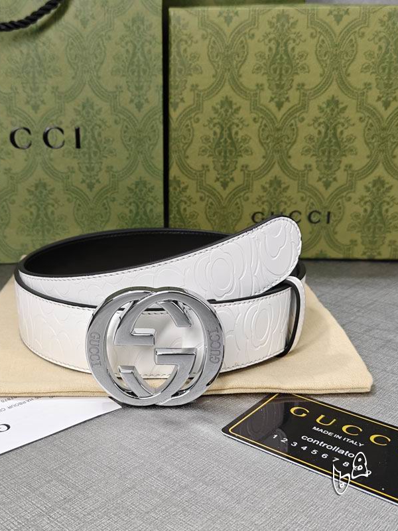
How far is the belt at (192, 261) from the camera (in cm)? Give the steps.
Edge pixels: (17, 314), (304, 291)
Physical span ~ 17.1 cm
Span in the image = sqrt((304 - 17)**2 + (314 - 291)**2) = 288 px
Focal length ~ 680 px
Distance from the camera = focal length * physical span / span in the image = 680 * 17.1 / 288 = 40.4 cm
